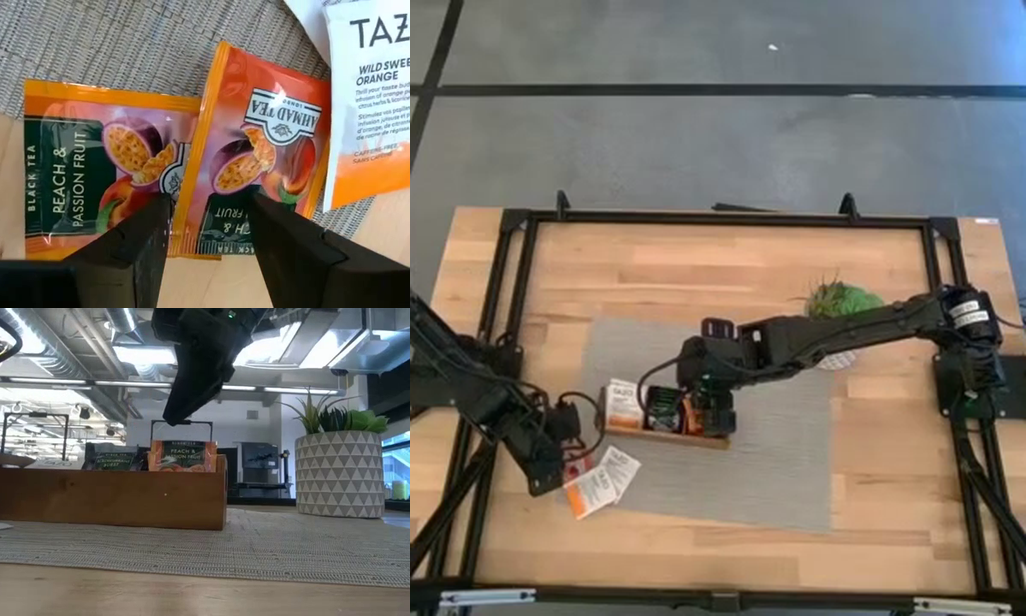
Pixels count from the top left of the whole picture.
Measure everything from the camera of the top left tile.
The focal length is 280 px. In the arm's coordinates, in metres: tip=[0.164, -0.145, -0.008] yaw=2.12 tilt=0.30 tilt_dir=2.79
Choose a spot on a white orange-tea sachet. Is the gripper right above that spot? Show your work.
White orange-tea sachet: at (389, 94)
Spot straight below the gripper: (200, 205)
Offset right in the image ≈ 0.075 m
Offset up in the image ≈ 0.043 m
Image right, in the arm's axes = (cos(yaw), sin(yaw)) = (cos(2.12), sin(2.12)) = (-0.522, 0.853)
Image up, in the arm's axes = (-sin(yaw), cos(yaw)) = (-0.853, -0.522)
Move = offset right · image right + offset up · image up = 0.075 · (-0.522, 0.853) + 0.043 · (-0.853, -0.522) = (-0.076, 0.042) m
New position = tip + move = (0.164, -0.145) + (-0.076, 0.042) = (0.088, -0.103) m
Length of the move = √((-0.076)² + 0.042²) = 0.087 m
Lined up (within 0.02 m)? 0.087 ≥ 0.02, so no
